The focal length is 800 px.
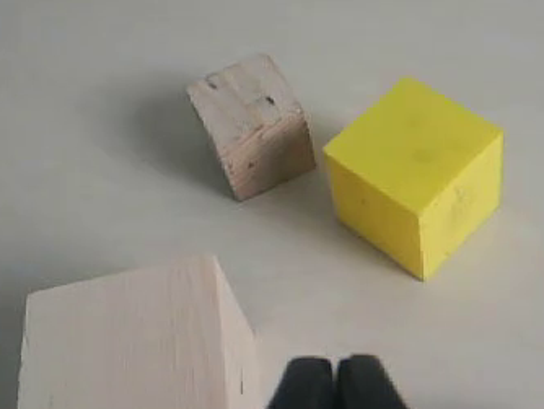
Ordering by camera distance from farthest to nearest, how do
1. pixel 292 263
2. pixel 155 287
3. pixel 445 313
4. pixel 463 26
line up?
pixel 463 26 > pixel 292 263 > pixel 445 313 > pixel 155 287

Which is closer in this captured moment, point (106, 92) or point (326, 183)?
point (326, 183)

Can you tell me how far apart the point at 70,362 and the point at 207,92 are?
17.1 cm

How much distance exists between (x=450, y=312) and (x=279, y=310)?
0.276 ft

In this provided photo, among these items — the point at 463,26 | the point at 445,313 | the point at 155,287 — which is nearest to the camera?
the point at 155,287

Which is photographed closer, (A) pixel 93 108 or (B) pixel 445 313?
(B) pixel 445 313

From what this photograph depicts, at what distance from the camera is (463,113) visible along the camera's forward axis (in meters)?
0.369

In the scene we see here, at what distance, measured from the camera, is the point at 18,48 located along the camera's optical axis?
0.557m

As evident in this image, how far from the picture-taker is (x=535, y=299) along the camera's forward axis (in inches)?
14.74

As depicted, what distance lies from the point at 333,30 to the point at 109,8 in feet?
0.531

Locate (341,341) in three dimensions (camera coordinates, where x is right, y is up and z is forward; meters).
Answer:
(0.033, -0.066, 0.384)

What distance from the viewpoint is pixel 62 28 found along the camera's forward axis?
56.1cm

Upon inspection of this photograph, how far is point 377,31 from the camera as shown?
499 mm

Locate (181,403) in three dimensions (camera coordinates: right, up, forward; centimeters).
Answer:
(-3.3, -7.2, 29.6)

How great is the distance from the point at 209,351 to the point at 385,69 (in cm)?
23.9

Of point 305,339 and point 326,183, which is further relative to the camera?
point 326,183

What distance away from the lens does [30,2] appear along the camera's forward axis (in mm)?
585

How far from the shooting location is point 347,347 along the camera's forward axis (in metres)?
0.381

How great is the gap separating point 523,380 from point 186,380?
154mm

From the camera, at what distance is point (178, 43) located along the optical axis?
52.9 cm

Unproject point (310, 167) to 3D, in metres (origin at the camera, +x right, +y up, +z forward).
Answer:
(0.021, 0.021, 0.445)

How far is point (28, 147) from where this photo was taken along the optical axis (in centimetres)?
50.2

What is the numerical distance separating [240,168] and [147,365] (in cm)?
14.3
